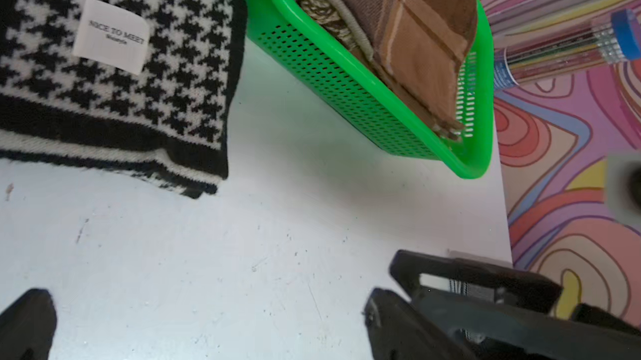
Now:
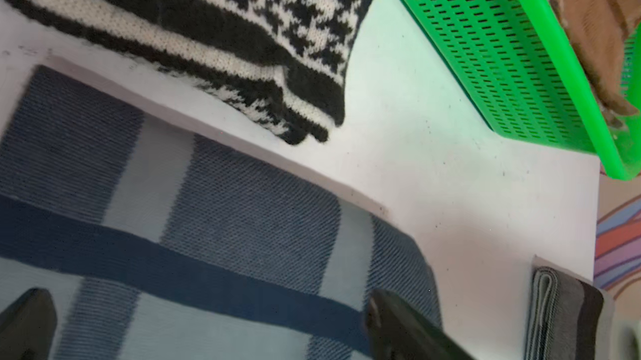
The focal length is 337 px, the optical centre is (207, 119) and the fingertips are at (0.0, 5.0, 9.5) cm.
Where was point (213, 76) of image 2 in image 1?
[108, 165]
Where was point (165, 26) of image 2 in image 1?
[63, 140]
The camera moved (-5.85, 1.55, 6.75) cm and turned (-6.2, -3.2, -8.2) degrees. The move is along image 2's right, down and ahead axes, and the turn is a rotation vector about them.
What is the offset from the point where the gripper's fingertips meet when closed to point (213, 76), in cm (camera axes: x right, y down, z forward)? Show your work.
In image 1: (108, 165)
Lens distortion: small
With the camera's turn undone = (108, 165) rotated by (6.2, 3.2, 8.2) degrees = (126, 115)
Parallax in x = 126 - 213 = -87 px
Pixels from centre = 126 - 207 = -81 px
Depth = (focal length * move right - pixels from centre * move ahead) / parallax = (337 * (-5.85) - (-81) * 6.75) / (-87) = (-1971.45 - (-546.75)) / (-87) = -1424.7 / (-87) = 16.4 cm
Right of the camera = (x - centre x) * depth / focal length = (213 - 207) * 16.4 / 337 = 0.3 cm
Down from the camera = (y - centre y) * depth / focal length = (76 - 119) * 16.4 / 337 = -2.1 cm
From the fingertips = (right, down, depth) - fingertips = (0.3, -2.1, 16.4) - (0.0, 5.0, 9.5) = (0.3, -7.1, 6.9) cm
Would closing now pinch that exact spot? no
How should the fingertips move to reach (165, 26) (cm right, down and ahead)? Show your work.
In image 1: (63, 140)
Lens distortion: small
With the camera's turn undone = (63, 140) rotated by (6.2, 3.2, 8.2) degrees = (86, 85)
Parallax in x = 86 - 165 = -79 px
Pixels from centre = 86 - 207 = -121 px
Depth = (focal length * move right - pixels from centre * move ahead) / parallax = (337 * (-5.85) - (-121) * 6.75) / (-79) = (-1971.45 - (-816.75)) / (-79) = -1154.7 / (-79) = 14.6 cm
Right of the camera: about -1.8 cm
Down from the camera: about -3.8 cm
From the fingertips = (right, down, depth) - fingertips = (-1.8, -3.8, 14.6) - (0.0, 5.0, 9.5) = (-1.8, -8.8, 5.1) cm
Would closing now pinch that exact spot? no
